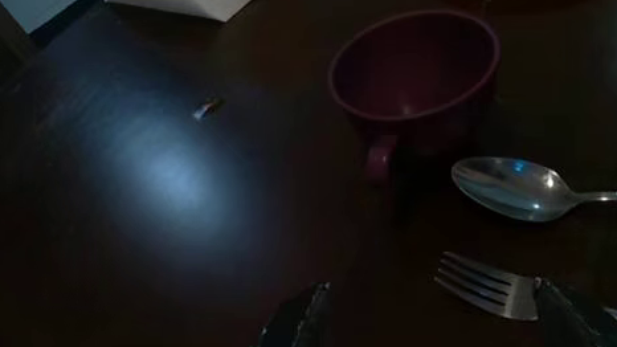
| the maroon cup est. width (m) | 0.082 |
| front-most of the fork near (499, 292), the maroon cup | fork |
